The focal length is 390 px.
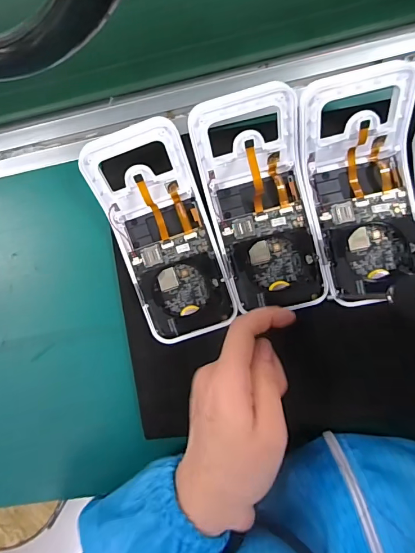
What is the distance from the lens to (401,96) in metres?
0.28

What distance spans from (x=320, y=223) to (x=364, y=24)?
178 mm

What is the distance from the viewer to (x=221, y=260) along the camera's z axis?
318 millimetres

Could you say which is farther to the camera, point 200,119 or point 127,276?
point 127,276

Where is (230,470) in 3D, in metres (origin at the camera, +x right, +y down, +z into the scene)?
(0.010, 0.114, 0.255)

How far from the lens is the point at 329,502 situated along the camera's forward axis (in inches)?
10.65

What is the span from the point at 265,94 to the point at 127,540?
31.9 centimetres

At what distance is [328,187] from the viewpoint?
316 mm

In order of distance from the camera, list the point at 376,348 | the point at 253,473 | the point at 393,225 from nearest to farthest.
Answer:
the point at 253,473 → the point at 393,225 → the point at 376,348

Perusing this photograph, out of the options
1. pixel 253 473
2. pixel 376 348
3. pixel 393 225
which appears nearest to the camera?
pixel 253 473

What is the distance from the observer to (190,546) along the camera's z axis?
0.27 meters

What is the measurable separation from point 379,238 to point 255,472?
0.629 ft

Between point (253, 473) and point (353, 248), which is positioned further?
point (353, 248)

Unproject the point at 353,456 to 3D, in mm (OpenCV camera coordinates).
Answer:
(95, 117, 296)

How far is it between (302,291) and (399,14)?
0.818ft

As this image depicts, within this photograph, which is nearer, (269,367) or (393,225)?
(269,367)

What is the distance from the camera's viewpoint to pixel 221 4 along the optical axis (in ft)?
1.06

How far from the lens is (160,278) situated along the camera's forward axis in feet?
1.04

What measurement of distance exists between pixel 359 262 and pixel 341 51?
18.2cm

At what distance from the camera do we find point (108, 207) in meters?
0.30

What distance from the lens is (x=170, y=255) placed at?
0.32 m

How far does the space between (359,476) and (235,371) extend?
0.10 metres

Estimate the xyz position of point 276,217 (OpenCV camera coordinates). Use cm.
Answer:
(5.2, -5.1, 31.3)
